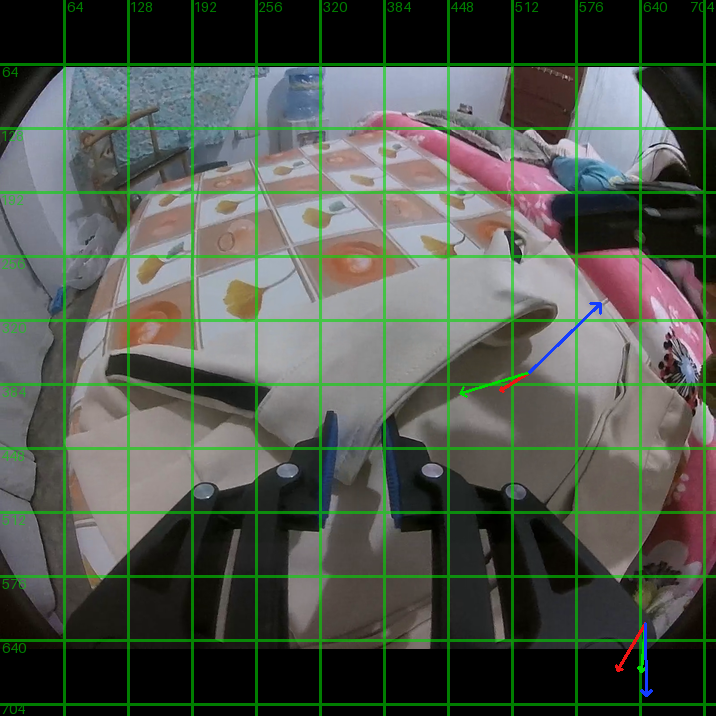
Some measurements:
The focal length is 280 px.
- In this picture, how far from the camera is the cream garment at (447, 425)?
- 15.1 centimeters.
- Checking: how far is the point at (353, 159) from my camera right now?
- 40.3 centimeters.
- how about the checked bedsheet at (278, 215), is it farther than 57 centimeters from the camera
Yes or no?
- No.
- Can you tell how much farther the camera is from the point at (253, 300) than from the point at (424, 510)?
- 14.5 centimeters.
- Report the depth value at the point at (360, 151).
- 42.0 centimeters.
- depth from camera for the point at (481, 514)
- 6.3 centimeters.
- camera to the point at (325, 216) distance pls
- 28.7 centimeters.
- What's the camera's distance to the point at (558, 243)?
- 25.4 centimeters.
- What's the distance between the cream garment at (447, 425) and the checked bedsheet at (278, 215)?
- 28.5 centimeters.
